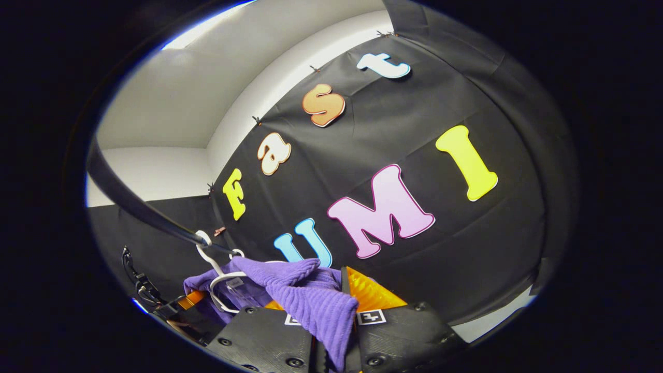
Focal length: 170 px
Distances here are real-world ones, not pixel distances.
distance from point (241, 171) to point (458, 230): 1.174 m
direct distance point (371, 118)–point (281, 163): 0.489 m
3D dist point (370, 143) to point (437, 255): 0.552 m
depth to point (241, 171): 0.935 m
